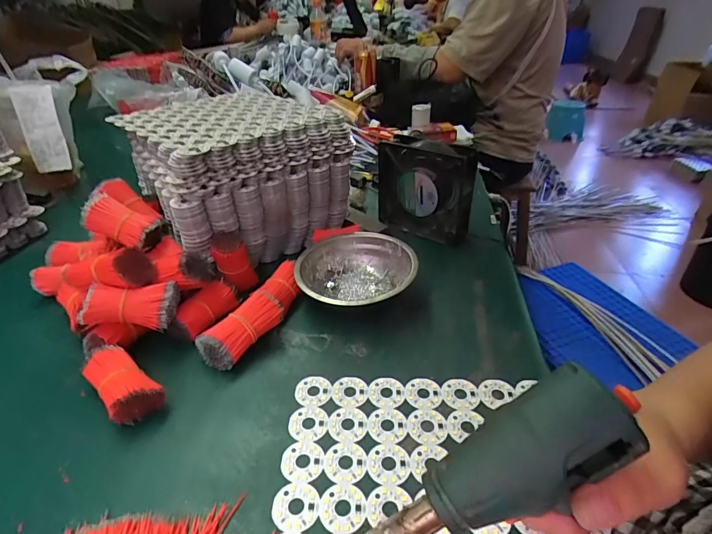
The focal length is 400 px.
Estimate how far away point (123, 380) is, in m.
0.310
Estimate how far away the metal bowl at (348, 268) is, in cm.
44.0
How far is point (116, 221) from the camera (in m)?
0.395
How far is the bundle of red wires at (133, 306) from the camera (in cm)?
36.0
